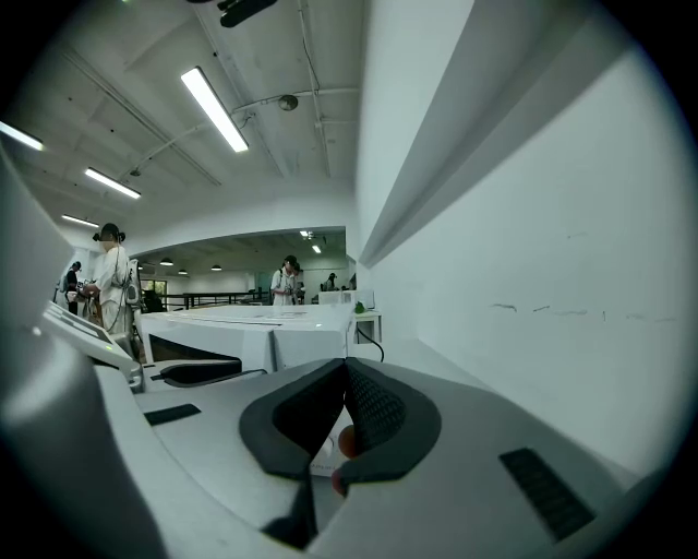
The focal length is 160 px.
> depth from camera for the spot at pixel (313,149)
About 2.20 m.
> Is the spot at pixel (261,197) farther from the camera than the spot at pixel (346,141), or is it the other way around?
The spot at pixel (261,197).
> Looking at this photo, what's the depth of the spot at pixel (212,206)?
About 2.70 m.
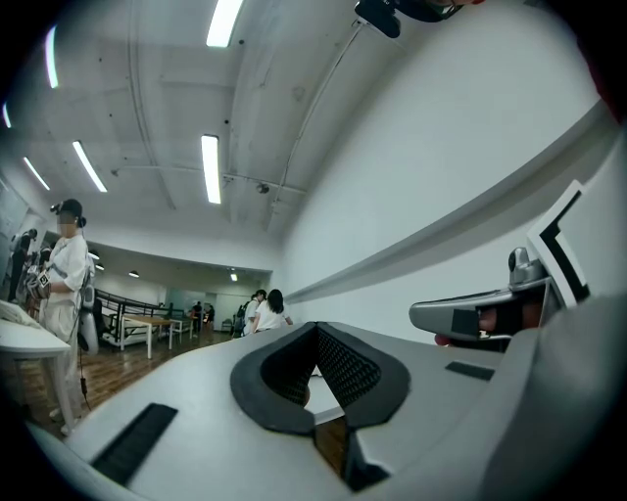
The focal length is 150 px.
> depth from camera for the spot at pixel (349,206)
About 1.24 m.
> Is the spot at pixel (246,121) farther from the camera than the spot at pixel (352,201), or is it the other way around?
The spot at pixel (246,121).
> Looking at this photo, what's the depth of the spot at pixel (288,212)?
About 2.93 m.
